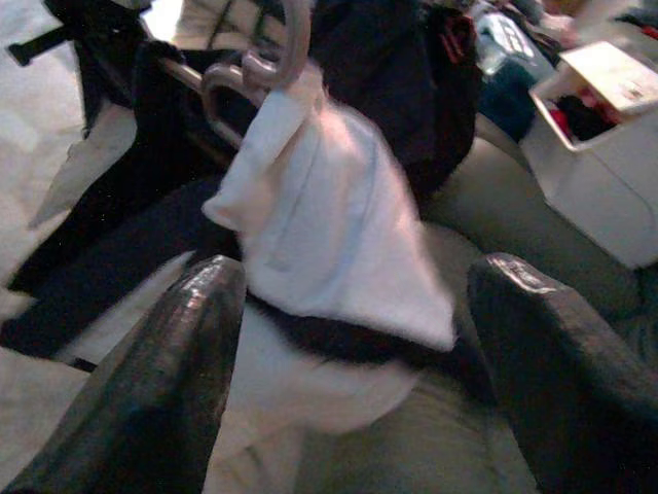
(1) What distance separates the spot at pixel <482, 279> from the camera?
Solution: 93 millimeters
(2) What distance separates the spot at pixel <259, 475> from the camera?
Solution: 807 millimeters
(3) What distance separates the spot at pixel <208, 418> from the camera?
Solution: 75 millimeters
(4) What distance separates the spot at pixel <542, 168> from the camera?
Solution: 931 millimeters
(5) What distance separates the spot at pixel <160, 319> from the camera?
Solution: 68 millimeters
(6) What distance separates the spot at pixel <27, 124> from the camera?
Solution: 971 millimeters
